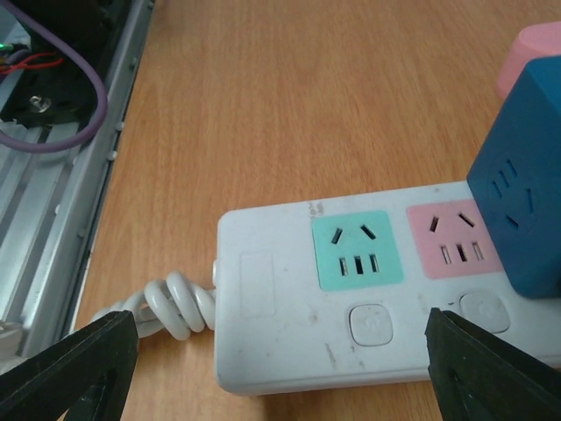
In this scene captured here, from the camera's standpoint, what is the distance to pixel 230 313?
0.14m

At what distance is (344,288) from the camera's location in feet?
0.45

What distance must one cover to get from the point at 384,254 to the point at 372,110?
120mm

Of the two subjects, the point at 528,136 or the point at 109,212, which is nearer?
the point at 528,136

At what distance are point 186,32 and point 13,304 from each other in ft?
0.82

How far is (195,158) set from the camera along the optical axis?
0.23 meters

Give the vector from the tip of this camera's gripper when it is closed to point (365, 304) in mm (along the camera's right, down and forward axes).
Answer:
(33, 3, 37)

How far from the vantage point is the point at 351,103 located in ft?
0.76

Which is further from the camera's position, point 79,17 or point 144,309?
point 79,17

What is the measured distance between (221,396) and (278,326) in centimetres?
4.8

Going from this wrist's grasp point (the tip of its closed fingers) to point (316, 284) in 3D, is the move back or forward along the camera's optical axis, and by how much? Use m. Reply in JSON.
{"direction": "forward", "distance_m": 0.043}

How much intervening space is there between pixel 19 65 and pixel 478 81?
1.128 feet

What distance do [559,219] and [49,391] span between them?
0.13 meters

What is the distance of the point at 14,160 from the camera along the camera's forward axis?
0.24 meters

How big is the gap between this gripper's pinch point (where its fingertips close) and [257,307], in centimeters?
4.3

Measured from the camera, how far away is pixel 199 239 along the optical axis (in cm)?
19.3

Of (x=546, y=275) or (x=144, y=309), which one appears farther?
(x=144, y=309)

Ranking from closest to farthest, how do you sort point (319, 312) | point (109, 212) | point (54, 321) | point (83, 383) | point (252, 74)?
point (83, 383)
point (319, 312)
point (54, 321)
point (109, 212)
point (252, 74)

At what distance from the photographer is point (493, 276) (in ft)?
0.43

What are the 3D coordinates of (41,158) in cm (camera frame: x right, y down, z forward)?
(-16.8, -3.5, 24.3)

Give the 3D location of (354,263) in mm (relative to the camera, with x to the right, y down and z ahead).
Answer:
(31, 23, 141)

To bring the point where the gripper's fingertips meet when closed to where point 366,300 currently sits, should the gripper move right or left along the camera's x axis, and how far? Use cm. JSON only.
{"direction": "right", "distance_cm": 3.4}

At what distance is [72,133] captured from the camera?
25.3 centimetres

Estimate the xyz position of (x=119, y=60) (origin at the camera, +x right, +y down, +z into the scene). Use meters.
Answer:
(-0.135, -0.126, 0.291)

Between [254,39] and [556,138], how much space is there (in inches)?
9.67

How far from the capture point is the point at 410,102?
22.6 centimetres

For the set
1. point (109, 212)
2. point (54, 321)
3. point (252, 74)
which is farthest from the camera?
point (252, 74)
